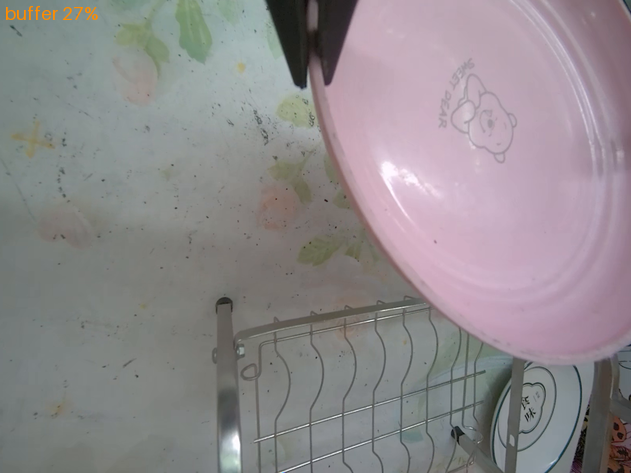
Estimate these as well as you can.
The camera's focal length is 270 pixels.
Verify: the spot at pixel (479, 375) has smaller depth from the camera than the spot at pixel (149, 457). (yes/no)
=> No
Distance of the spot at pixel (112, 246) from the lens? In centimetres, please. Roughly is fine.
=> 23
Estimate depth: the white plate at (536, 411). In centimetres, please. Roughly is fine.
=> 45
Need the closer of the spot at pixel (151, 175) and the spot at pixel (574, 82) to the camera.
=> spot at pixel (574, 82)
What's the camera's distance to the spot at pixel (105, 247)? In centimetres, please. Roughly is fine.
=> 23
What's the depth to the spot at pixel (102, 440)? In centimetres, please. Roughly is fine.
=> 25
